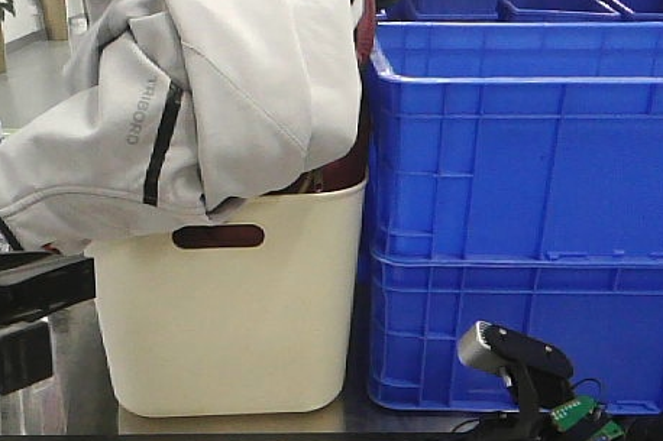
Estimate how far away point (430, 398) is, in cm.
69.0
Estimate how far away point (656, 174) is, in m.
0.594
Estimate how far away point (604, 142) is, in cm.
58.6
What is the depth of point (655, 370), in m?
0.675
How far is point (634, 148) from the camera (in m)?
0.587
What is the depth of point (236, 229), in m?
0.602
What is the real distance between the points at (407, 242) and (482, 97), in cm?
13.6
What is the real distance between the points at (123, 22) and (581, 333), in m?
0.476
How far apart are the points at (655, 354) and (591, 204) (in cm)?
17.0
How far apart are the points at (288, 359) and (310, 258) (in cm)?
10.4
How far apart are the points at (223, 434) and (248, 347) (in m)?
0.100
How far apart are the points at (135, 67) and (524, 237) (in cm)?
35.1
